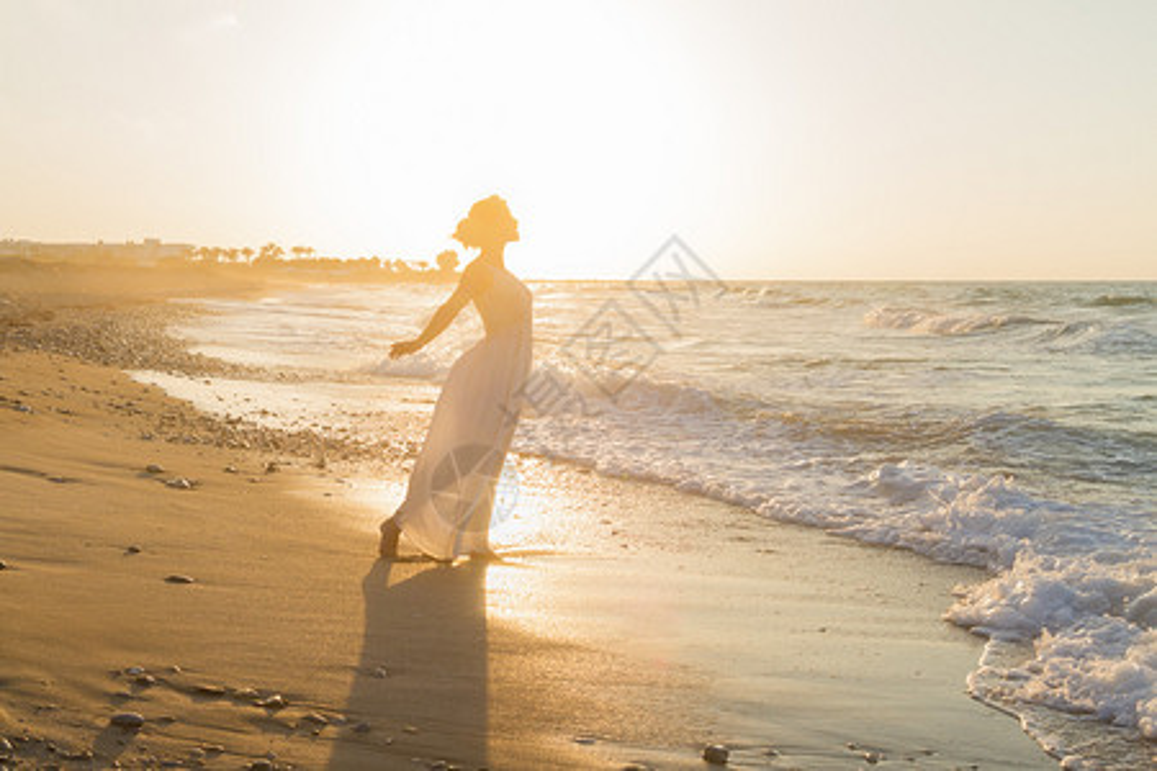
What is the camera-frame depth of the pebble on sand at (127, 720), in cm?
300.8
